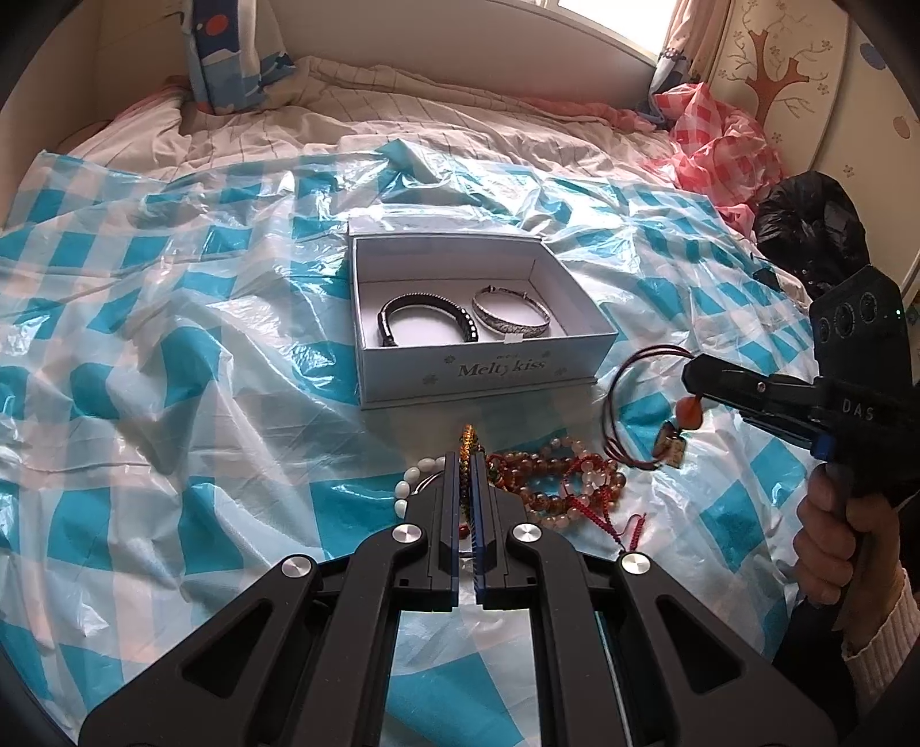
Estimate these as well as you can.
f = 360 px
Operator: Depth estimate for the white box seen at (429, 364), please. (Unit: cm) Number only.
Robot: 20.6
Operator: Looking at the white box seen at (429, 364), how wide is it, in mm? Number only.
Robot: 191
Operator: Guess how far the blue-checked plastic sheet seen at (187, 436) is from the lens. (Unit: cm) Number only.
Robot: 16.0
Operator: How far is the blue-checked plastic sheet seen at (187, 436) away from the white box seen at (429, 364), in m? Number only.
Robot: 0.154
